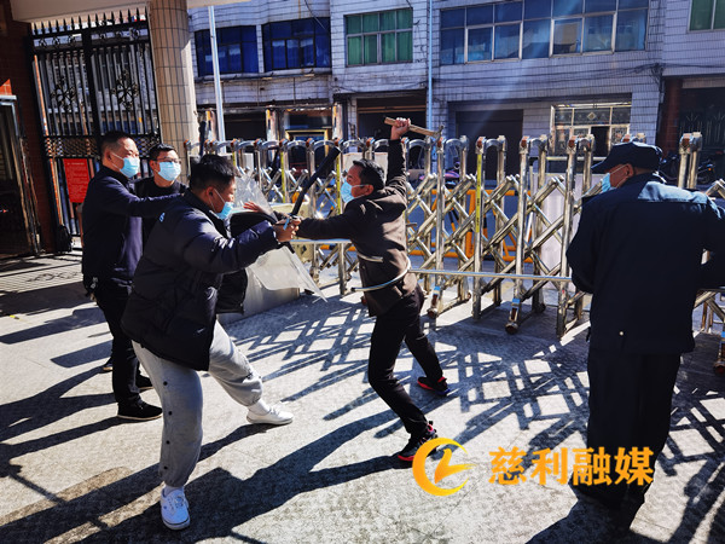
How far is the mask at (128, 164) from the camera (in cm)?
330.0
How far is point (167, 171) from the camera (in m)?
3.61
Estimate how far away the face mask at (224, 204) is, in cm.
248.7
